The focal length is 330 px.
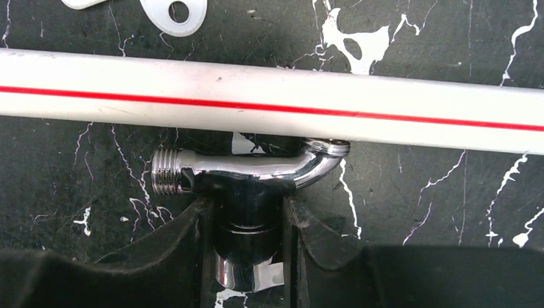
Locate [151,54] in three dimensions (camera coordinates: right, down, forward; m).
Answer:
(-0.049, -0.040, 0.131)

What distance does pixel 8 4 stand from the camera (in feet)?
0.408

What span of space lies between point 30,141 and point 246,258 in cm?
11.0

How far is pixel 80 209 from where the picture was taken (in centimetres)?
15.3

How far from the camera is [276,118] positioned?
0.386ft

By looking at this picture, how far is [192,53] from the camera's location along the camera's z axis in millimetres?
131

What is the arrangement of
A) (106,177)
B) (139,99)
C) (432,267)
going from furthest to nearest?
1. (106,177)
2. (139,99)
3. (432,267)

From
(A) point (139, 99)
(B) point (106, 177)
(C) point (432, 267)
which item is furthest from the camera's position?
(B) point (106, 177)

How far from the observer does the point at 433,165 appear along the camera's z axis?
14.7cm

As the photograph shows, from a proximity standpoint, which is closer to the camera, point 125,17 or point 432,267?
point 432,267

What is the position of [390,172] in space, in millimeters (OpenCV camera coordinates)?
(54, 9, 148)

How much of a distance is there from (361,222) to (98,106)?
123 millimetres

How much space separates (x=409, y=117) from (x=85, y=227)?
0.506 feet

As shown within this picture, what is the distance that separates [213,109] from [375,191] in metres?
0.084

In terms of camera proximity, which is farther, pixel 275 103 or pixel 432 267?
pixel 275 103

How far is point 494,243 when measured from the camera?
0.160 m

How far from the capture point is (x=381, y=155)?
0.145 meters

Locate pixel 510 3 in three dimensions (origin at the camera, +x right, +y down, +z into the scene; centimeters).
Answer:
(9.2, -5.8, 12.6)

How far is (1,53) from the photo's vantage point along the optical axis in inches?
4.43

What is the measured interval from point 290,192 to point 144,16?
90mm

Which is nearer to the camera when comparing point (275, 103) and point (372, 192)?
point (275, 103)

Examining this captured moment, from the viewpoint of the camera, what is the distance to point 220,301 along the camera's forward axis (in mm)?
171

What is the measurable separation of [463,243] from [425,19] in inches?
4.23
